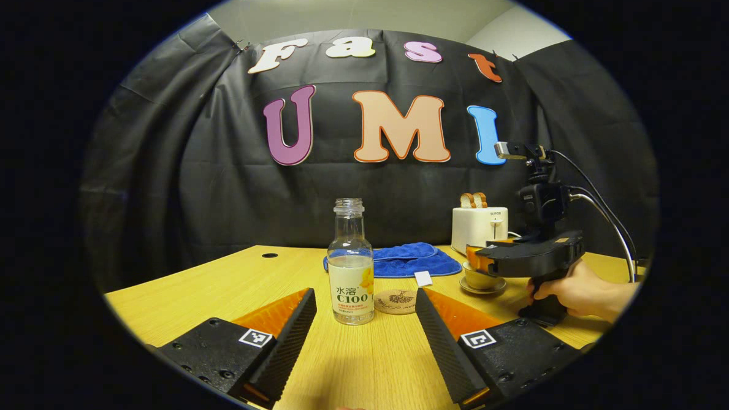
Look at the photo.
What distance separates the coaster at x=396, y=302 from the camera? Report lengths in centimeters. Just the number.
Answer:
28.5
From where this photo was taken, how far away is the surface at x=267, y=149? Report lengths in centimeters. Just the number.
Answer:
62.3
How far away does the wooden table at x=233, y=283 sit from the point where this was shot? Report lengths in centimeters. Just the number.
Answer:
32.2
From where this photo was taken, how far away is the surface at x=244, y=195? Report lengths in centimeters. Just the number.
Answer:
63.0
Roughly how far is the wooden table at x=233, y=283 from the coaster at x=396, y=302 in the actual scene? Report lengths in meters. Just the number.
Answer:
0.337
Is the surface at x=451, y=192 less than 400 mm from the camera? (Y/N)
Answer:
N.
